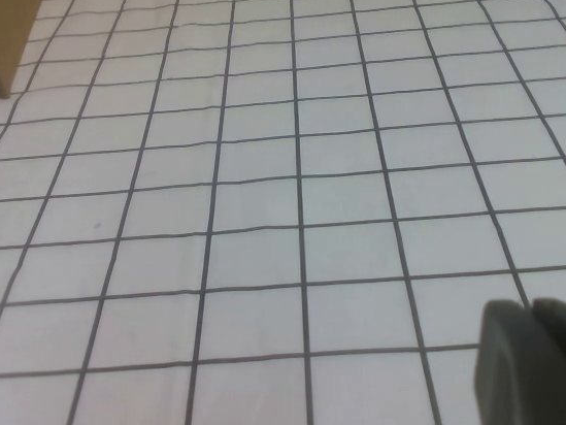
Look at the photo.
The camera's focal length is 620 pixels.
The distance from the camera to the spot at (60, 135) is 39.7 cm.
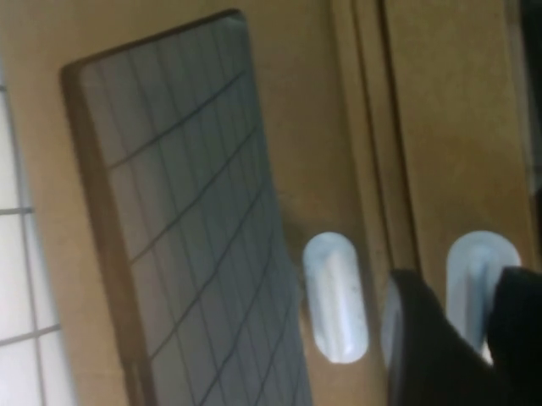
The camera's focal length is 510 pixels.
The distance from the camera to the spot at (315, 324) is 15.6 cm.
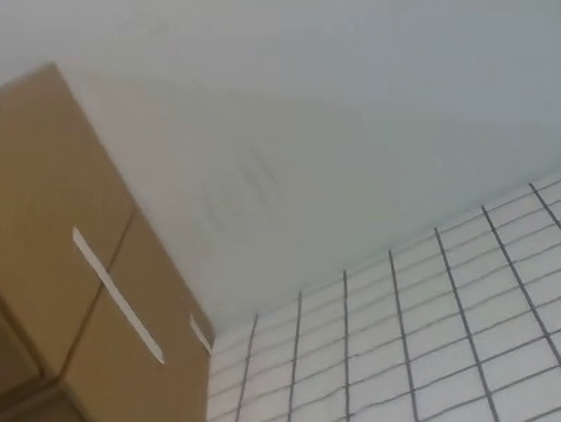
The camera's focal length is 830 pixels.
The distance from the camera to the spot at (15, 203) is 49.9 cm.
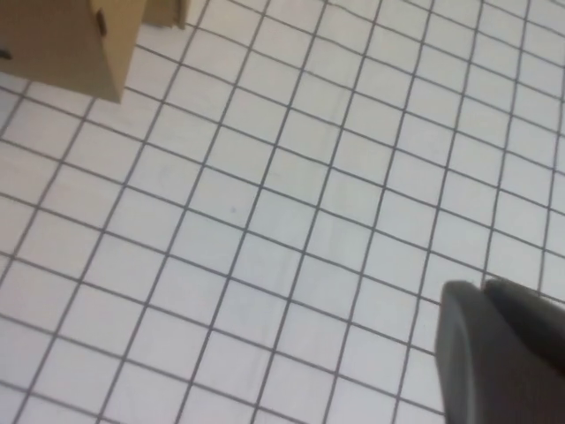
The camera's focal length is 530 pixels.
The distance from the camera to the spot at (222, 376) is 37.0 cm.
